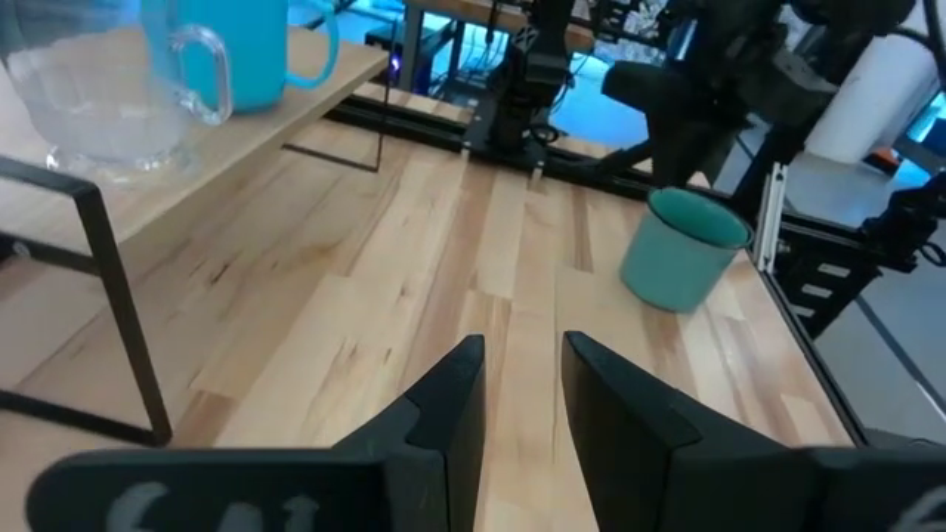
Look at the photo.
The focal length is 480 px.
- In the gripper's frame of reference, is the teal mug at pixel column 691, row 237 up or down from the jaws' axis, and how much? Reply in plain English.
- For the arm to point straight at the teal mug at pixel column 691, row 237, its up/down shift in the gripper's own frame is 0.069 meters down.
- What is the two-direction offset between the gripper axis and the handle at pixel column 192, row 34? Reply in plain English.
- The sideways and vertical offset from the gripper's axis to the handle at pixel column 192, row 34 is 0.141 meters left and 0.083 meters up.
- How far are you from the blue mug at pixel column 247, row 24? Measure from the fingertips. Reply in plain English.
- The blue mug at pixel column 247, row 24 lies roughly 0.286 meters from the fingertips.
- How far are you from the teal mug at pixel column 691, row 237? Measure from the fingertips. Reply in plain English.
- The teal mug at pixel column 691, row 237 lies roughly 0.395 meters from the fingertips.
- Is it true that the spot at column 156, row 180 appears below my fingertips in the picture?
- No.
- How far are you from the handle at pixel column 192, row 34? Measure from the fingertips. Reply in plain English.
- The handle at pixel column 192, row 34 lies roughly 0.217 meters from the fingertips.
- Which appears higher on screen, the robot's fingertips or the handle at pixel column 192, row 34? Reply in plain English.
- In the shot, the handle at pixel column 192, row 34 appears higher than the robot's fingertips.
